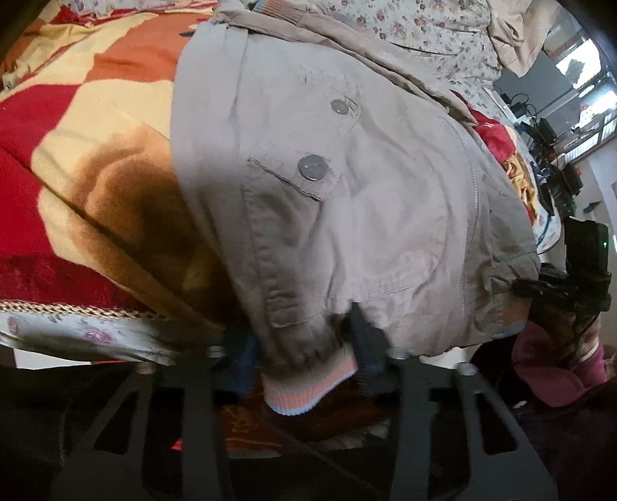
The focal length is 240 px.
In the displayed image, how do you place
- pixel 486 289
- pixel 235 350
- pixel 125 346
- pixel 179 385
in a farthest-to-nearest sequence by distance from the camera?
pixel 486 289 → pixel 125 346 → pixel 235 350 → pixel 179 385

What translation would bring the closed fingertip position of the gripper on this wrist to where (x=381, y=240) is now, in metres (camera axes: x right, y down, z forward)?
(0.044, -0.042, 0.001)

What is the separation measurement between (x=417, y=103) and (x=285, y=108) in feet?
0.48

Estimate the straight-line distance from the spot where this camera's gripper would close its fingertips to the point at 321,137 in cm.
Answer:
10.6

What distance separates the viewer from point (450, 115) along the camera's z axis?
0.29 metres

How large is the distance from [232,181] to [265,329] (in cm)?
6.9

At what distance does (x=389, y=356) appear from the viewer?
2.96 inches

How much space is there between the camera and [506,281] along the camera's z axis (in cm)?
19.3

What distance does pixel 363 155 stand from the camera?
0.14 m

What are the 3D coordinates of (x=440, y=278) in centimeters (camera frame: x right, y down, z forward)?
(9.7, 1.9, 15.1)

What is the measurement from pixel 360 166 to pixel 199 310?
0.404ft

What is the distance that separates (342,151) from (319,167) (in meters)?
0.03

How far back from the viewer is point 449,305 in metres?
0.17

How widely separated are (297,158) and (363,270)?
70mm

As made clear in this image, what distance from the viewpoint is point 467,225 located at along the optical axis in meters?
0.17

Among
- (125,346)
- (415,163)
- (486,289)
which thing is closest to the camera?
(125,346)

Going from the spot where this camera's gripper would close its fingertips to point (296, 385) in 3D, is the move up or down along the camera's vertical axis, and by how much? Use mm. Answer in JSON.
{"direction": "down", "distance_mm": 31}

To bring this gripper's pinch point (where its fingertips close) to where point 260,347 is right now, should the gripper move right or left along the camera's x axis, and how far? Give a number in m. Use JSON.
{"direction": "left", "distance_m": 0.019}

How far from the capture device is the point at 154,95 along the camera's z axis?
104mm

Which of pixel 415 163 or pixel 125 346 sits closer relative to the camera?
pixel 125 346

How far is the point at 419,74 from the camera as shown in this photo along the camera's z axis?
239 mm

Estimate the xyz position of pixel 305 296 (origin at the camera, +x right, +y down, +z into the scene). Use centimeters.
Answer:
(0.0, 2.0, 10.6)

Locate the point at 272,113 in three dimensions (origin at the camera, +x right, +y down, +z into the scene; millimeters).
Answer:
(-20, -85, 127)

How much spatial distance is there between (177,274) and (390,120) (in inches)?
7.24

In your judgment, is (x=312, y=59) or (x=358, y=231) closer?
(x=358, y=231)

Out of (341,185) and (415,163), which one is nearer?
(341,185)

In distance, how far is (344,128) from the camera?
0.484 ft
